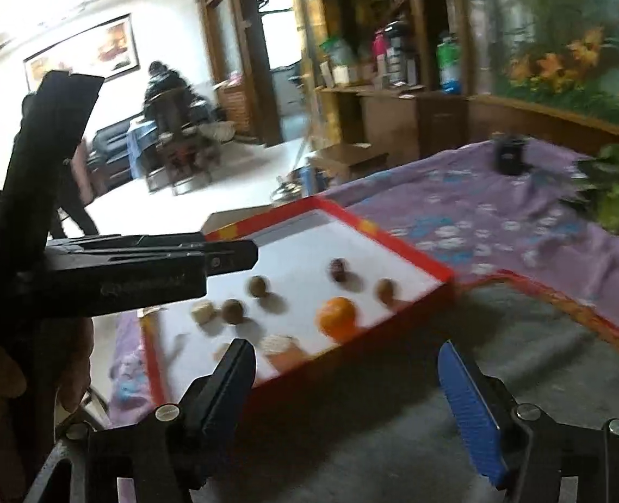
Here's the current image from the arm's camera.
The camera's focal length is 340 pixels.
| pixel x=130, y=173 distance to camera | 388.3 centimeters |
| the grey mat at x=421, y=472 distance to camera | 16.2 centimeters |
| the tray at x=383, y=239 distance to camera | 35.6 centimeters |
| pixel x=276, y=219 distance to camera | 46.1 centimeters |
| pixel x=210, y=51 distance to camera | 405.8 centimeters |
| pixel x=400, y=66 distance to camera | 163.5 centimeters |
